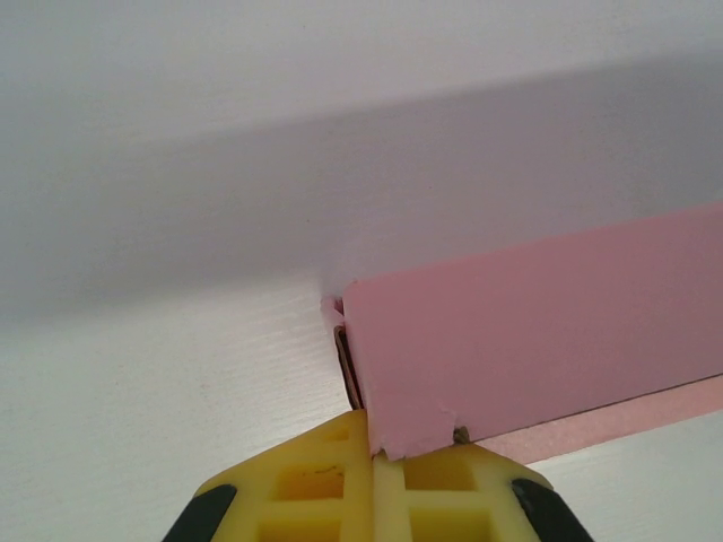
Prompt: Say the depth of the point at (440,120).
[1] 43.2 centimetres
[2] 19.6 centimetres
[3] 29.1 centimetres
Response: 2

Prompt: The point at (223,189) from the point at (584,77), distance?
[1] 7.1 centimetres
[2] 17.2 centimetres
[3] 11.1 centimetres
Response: 2

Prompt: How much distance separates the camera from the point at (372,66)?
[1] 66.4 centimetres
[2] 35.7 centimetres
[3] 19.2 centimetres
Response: 3

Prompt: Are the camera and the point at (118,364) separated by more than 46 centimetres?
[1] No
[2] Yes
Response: 1

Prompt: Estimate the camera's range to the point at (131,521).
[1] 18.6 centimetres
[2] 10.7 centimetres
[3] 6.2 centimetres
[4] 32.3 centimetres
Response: 1

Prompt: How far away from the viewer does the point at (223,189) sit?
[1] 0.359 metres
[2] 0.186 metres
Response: 2

